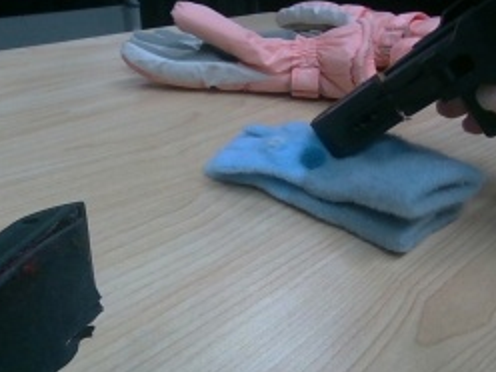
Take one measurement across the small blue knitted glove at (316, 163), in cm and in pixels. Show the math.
Physical size ≈ 12.6 cm
Edge pixels: (242, 134), (454, 217)
Size in pixels = √((454 − 242)² + (217 − 134)²) = 228 px
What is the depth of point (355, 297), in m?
0.177
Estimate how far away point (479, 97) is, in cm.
17.9
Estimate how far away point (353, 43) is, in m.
0.331
